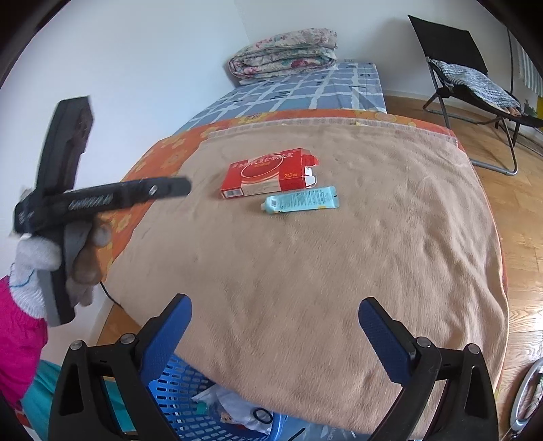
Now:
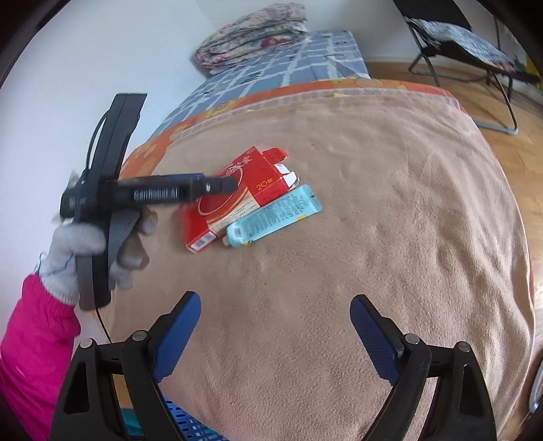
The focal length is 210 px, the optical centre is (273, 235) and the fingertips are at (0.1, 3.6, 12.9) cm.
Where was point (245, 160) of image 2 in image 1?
[288, 154]
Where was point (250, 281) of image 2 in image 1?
[282, 249]
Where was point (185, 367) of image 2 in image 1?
[207, 323]
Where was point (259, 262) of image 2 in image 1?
[290, 236]
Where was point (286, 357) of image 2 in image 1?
[307, 308]
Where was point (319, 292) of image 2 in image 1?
[336, 260]
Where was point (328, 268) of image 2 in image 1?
[343, 244]
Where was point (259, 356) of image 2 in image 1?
[284, 307]
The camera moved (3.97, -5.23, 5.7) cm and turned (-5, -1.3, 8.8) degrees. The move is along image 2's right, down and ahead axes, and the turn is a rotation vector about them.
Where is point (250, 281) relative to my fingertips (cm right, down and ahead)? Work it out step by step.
Same point in image 1: (282, 249)
Lens distortion: small
Without the rotation = (282, 249) rotated by (5, 1.3, -8.8) degrees = (287, 229)
Shift in y = 229 − 281 = -52 px
Pixels from centre = 229 − 235 = -6 px
Depth = (focal length × move down − pixels from centre × move ahead) ÷ shift = (210 × (-5.23) − (-6) × 5.7) ÷ (-52) = (-1098.3 − (-34.2)) ÷ (-52) = -1064.1 ÷ (-52) = 20.5 cm
Right of the camera = (x − centre x) × depth ÷ focal length = (250 − 273) × 20.5 ÷ 210 = -2.2 cm
Down from the camera = (y − centre y) × depth ÷ focal length = (281 − 235) × 20.5 ÷ 210 = 4.5 cm
From the fingertips = (right, down, depth) − fingertips = (-2.2, 4.5, 20.5) − (0.1, 3.6, 12.9) = (-2.3, 0.9, 7.6) cm
Between the fingers? no
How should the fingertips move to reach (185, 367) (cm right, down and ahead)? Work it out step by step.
Same point in image 1: (207, 323)
Lens distortion: too large to triangulate
Depth by eye ≈ 18.4 cm
Right of the camera ≈ -9.7 cm
Down from the camera ≈ 14.7 cm
From the fingertips = (right, down, depth) − fingertips = (-9.7, 14.7, 18.4) − (0.1, 3.6, 12.9) = (-9.8, 11.1, 5.5) cm
Between the fingers? no
